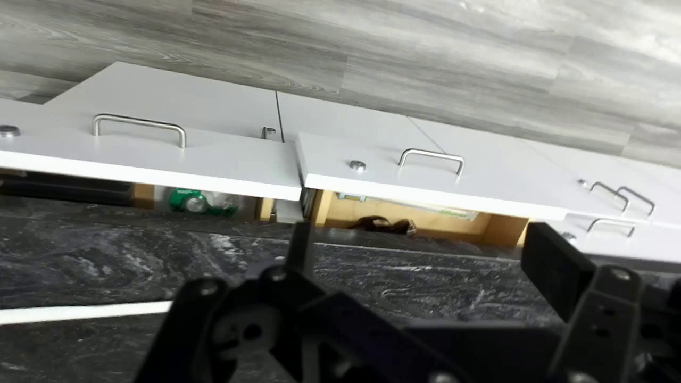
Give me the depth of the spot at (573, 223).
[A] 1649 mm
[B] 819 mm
[B]
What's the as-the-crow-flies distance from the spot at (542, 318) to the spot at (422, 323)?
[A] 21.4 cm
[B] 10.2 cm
[A]
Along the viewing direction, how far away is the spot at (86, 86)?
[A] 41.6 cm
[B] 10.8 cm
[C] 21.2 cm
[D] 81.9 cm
[D]
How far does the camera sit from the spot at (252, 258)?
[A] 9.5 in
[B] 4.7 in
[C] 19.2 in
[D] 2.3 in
[C]
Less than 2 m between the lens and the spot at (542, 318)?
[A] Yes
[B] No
[A]
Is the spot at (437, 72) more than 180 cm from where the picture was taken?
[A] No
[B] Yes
[A]
